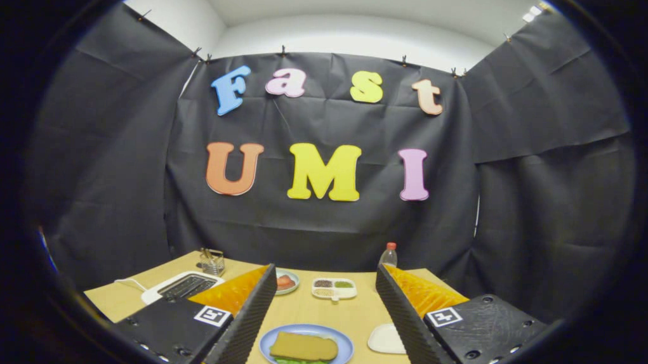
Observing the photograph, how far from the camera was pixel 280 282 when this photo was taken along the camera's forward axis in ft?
2.142

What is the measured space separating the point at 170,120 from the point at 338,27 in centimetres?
143.6

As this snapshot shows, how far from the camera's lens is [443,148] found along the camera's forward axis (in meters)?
1.004

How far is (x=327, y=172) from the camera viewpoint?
101.9 cm

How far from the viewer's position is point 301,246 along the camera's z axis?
0.955 metres

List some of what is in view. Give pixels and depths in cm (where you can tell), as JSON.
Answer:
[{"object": "wooden table", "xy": [360, 316], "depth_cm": 46.6}, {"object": "small white tray", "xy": [386, 338]}, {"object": "red cap", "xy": [391, 246], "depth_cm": 62.9}, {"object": "blue plate", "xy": [342, 351]}, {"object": "white toaster", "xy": [178, 283]}, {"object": "wire holder", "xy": [212, 260]}]

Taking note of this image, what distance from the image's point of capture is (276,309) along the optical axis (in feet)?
1.596

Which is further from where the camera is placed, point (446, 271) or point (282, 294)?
point (446, 271)

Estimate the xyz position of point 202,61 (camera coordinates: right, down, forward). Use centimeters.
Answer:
(-92.2, -101.1, 103.5)

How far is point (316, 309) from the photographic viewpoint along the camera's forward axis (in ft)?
1.690

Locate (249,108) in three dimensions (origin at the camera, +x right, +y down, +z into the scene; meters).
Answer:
(-0.439, -0.485, 1.054)

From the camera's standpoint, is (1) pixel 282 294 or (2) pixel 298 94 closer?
(1) pixel 282 294

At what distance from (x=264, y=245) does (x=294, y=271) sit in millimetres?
233

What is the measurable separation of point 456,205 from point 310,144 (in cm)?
88.7

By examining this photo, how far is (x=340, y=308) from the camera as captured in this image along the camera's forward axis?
20.44 inches

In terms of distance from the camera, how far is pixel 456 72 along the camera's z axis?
3.509 feet

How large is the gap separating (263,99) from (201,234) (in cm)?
93.1

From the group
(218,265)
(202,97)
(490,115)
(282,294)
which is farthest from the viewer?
(202,97)
